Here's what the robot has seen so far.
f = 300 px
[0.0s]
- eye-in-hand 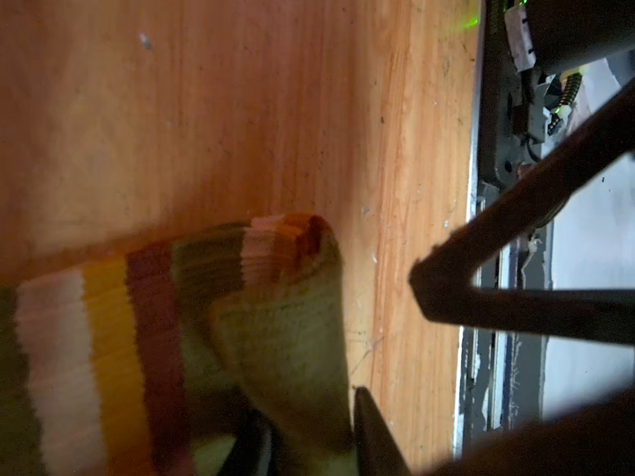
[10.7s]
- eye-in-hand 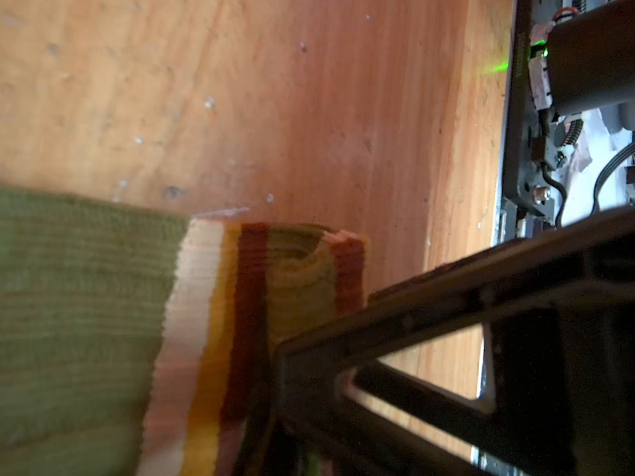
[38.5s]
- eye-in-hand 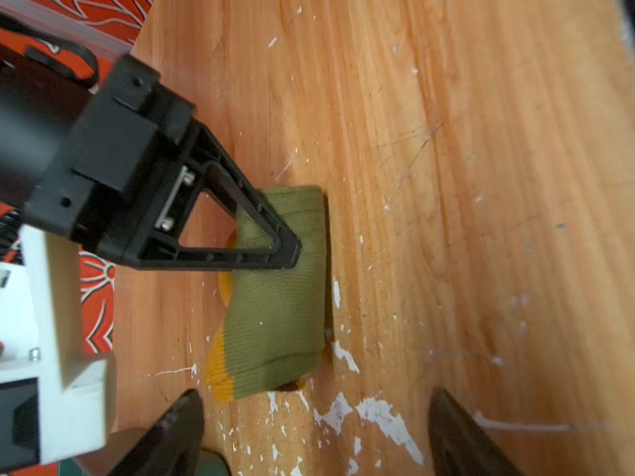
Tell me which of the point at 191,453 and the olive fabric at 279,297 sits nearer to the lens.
point at 191,453

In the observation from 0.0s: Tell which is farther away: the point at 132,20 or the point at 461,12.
point at 461,12

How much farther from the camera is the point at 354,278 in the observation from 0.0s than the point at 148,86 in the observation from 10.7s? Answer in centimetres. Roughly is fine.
5

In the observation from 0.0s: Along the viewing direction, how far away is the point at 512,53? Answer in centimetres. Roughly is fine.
18

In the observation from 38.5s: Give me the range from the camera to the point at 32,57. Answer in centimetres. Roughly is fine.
12

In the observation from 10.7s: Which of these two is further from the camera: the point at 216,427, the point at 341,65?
point at 341,65

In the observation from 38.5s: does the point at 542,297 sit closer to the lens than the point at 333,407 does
Yep

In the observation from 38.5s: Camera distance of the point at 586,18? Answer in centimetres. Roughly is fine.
11

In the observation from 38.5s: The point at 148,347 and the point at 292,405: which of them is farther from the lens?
point at 148,347

